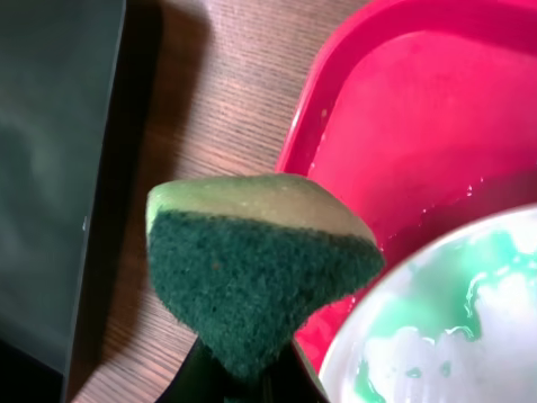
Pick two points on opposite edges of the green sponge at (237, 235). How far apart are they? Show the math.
Actual size ≈ 3.7 cm
Endpoints: (189, 181), (309, 314)
Size in pixels = √((309 - 189)² + (314 - 181)²) = 179 px
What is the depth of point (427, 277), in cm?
14.9
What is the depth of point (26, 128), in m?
0.22
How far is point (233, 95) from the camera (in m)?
0.18
